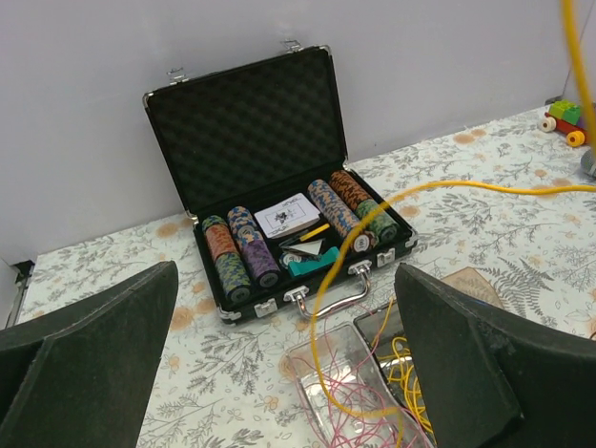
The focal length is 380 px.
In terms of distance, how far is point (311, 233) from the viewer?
565 mm

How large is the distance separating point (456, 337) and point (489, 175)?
0.660 metres

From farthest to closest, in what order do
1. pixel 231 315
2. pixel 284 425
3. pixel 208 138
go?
1. pixel 208 138
2. pixel 231 315
3. pixel 284 425

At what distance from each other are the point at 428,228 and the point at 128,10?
0.538 m

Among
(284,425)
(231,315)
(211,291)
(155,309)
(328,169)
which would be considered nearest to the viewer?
(155,309)

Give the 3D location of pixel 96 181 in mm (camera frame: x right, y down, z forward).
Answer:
(-343, -73, 626)

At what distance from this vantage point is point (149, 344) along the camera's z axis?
0.391 feet

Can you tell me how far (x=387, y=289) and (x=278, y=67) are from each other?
0.372m

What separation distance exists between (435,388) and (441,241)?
49.2 centimetres

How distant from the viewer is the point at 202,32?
551mm

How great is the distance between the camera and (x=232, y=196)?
64.1 cm

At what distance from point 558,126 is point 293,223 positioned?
568 mm

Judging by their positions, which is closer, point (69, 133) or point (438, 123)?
point (69, 133)

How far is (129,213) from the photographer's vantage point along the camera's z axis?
0.682 m

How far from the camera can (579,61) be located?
0.784 meters

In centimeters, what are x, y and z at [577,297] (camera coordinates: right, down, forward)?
(35.0, 9.2, 47.0)

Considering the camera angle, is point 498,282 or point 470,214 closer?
point 498,282

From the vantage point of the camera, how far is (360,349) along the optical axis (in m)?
0.407

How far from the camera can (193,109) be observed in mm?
560

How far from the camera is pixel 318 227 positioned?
593 mm

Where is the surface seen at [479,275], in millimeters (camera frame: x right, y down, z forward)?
(210, 60, 435)

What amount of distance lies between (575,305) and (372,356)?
27.8 cm

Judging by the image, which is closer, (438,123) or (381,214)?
(381,214)
